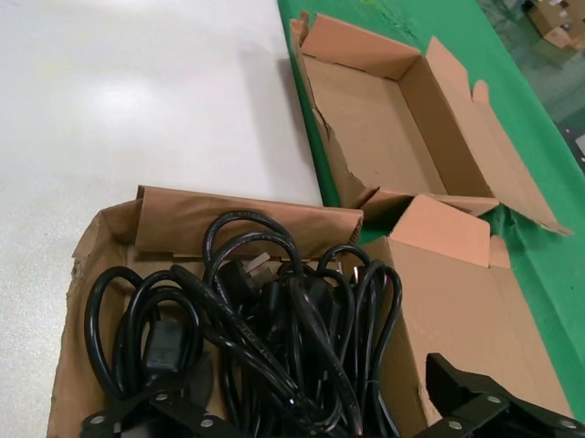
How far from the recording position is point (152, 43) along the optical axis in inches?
14.33

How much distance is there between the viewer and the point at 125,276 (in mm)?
220

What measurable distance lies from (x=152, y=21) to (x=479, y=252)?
435 mm

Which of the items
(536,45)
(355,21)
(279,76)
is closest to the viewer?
(279,76)

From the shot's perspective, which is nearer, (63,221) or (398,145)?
(63,221)

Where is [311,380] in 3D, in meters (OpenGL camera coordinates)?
(0.010, -0.096, -0.214)

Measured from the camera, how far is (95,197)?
0.266 metres

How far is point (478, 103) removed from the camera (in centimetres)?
61.7

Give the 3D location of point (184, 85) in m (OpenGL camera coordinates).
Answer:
(-0.110, 0.135, -0.354)

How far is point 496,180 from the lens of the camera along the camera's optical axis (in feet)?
1.501

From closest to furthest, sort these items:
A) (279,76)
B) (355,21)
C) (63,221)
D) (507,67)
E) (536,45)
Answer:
(63,221) < (279,76) < (355,21) < (507,67) < (536,45)

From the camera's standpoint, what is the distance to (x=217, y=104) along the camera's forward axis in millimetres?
361

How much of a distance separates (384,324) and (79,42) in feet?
1.205

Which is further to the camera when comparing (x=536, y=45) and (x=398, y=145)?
(x=536, y=45)

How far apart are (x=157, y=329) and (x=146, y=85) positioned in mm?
235

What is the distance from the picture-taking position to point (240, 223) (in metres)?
0.254

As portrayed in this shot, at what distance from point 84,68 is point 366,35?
1.051 feet

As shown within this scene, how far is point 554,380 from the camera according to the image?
364mm

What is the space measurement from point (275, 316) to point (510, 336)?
0.276m

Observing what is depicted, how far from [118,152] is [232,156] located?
0.097 m

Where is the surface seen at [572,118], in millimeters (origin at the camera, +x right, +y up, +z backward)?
(2457, 911, -3126)

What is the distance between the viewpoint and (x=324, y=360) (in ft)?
0.679

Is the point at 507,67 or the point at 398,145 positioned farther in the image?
the point at 507,67
